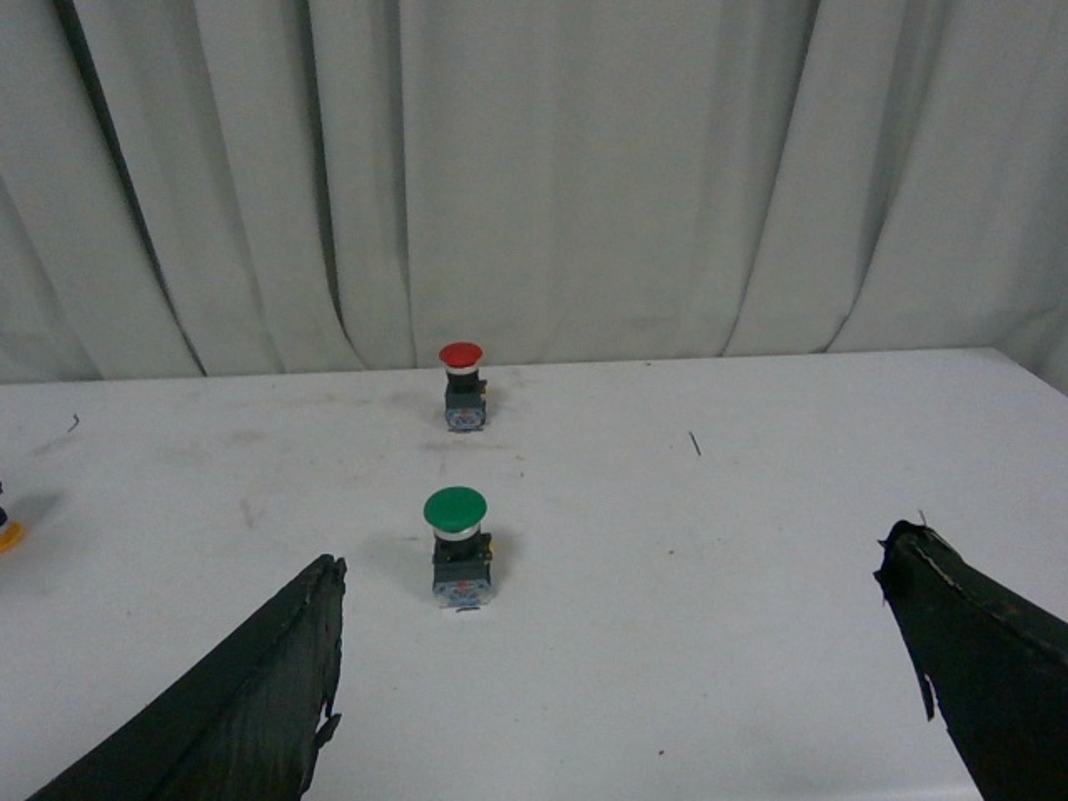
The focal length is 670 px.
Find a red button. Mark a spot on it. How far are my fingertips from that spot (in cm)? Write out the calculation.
Where the fingertips would meet: pixel (586, 557), depth ≈ 10.0 cm
Red button: pixel (461, 354), depth ≈ 58.6 cm
Forward = object depth − fingertip depth = 58.6 − 10.0 = 48.6 cm
Right of the fingertips ≈ -7.2 cm
Down from the fingertips ≈ -7.0 cm
Total distance = √(forward² + right² + down²) = √(48.6² + (-7.2)² + (-7.0)²) = 49.6 cm
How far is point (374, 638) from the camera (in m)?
0.417
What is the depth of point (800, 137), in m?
0.580
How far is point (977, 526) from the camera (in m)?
0.498
